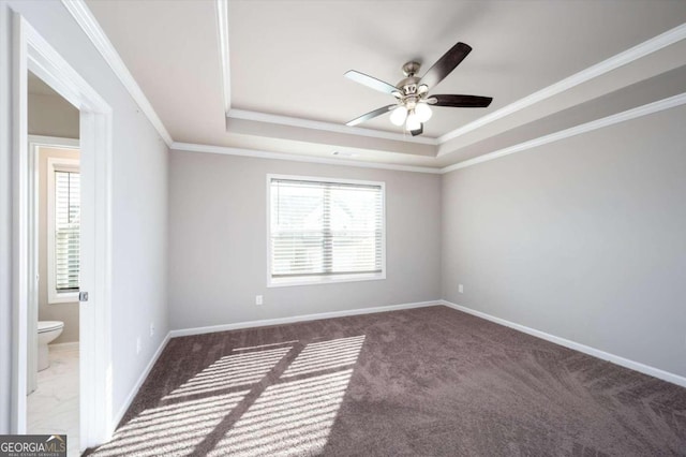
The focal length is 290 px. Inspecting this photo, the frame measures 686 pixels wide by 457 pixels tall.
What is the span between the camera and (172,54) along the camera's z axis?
188 centimetres

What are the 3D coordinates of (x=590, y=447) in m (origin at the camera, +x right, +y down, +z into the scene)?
(1.50, 1.33, 1.77)

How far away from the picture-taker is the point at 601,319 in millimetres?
2998

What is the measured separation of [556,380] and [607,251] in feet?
4.67

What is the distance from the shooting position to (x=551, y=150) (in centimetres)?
346

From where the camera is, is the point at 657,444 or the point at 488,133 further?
the point at 488,133

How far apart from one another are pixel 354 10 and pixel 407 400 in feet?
9.11

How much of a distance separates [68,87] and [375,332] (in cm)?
358

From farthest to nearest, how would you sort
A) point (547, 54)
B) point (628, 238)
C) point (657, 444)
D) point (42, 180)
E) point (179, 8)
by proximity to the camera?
point (42, 180) → point (628, 238) → point (547, 54) → point (657, 444) → point (179, 8)

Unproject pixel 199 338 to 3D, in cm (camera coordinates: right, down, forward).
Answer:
(-173, 133, 354)

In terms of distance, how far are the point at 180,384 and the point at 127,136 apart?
204 cm

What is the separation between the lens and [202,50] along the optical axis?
185cm

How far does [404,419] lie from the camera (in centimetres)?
204

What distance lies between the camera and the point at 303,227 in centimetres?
430

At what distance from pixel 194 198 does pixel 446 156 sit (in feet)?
11.5

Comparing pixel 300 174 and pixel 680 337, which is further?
pixel 300 174

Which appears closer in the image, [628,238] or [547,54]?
[547,54]

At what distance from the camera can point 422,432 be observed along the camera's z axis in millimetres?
1911

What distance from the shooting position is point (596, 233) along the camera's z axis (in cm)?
306

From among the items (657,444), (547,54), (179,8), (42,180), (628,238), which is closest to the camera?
(179,8)

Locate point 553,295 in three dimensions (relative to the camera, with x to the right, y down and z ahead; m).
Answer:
(2.49, 0.79, 3.45)

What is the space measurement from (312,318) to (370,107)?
2.93 metres

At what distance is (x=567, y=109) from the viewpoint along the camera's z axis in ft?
8.86
